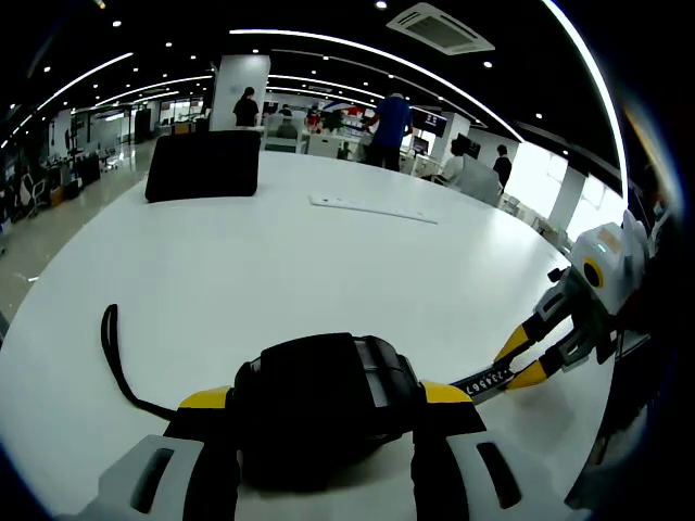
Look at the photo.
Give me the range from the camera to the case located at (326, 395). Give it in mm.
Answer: 62mm
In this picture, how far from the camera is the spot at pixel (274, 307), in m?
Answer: 0.197m
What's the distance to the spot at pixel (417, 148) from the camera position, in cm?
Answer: 339.4cm
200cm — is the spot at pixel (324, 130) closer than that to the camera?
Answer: nope
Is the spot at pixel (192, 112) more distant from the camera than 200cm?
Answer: yep
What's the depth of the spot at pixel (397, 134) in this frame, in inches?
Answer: 91.2in
